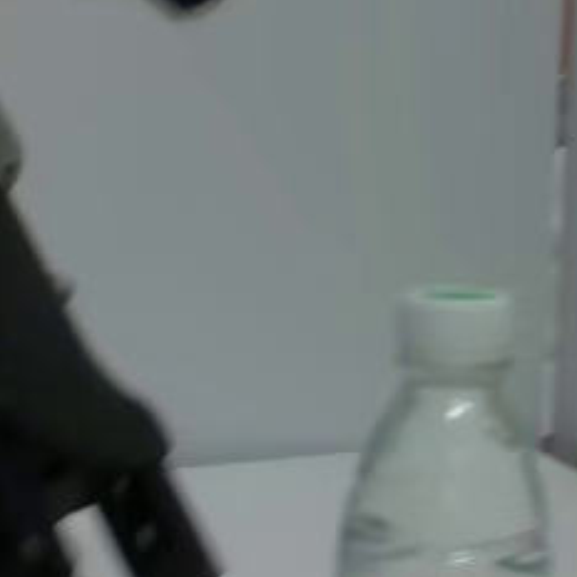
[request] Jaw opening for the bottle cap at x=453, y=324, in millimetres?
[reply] about 31 millimetres
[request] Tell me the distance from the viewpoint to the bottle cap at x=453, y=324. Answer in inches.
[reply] about 15.8 inches
